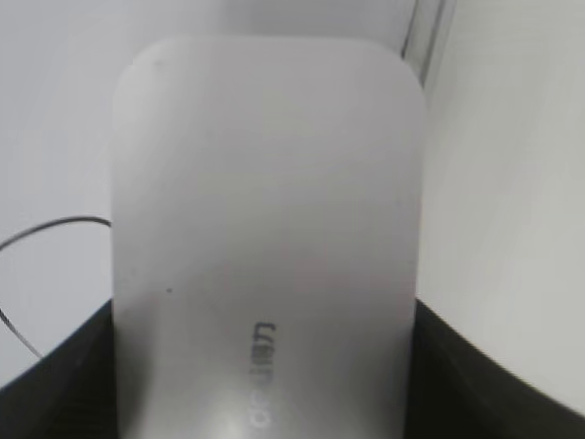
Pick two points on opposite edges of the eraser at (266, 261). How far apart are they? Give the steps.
Real size: about 5.9 cm
Endpoints: (114, 261), (417, 261)
Size in pixels = 417 - 114 = 303 px
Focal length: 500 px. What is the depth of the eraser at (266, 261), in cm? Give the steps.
Distance = focal length * real size / size in pixels = 500 * 5.9 / 303 = 9.7 cm
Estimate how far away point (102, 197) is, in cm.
23.8
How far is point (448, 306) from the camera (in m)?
0.261
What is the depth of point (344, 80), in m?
0.092
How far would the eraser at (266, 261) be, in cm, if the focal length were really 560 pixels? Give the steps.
Distance = focal length * real size / size in pixels = 560 * 5.9 / 303 = 10.9 cm
